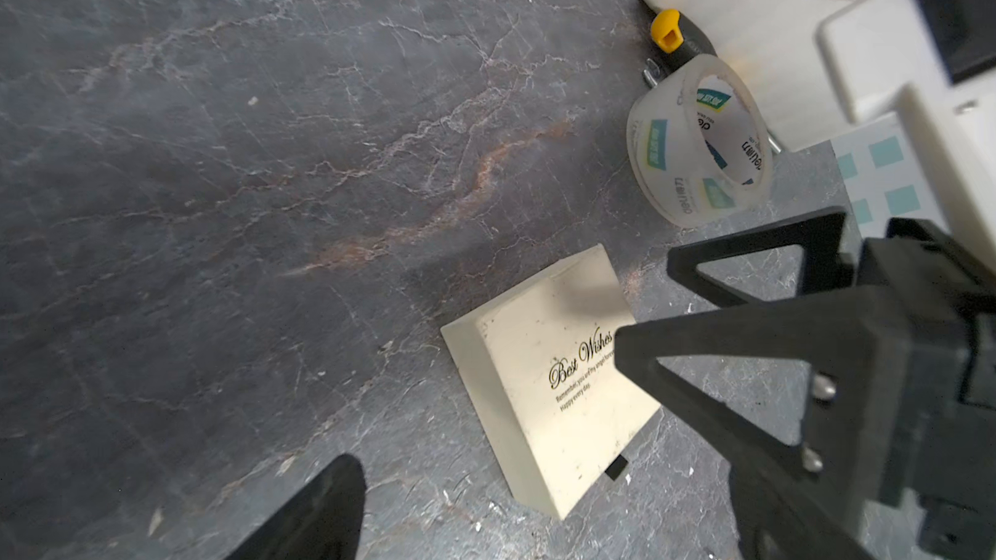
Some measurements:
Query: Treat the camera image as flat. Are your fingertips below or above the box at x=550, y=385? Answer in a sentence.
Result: In the camera image, the fingertips are below the box at x=550, y=385.
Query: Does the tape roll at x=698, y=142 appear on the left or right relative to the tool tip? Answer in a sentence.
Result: To grasp the tape roll at x=698, y=142, the jaws have to slide right.
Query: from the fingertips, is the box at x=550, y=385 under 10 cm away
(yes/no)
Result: yes
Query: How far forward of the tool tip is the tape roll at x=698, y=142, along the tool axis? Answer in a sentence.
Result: Depth-wise, along the approach, the tape roll at x=698, y=142 lies in front of the fingers by 19.2 cm.
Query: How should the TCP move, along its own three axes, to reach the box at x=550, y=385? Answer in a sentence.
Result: The fingertips will meet the box at x=550, y=385 after a gripper-frame move of 0.2 cm right, 3.5 cm down and 6.2 cm forward.
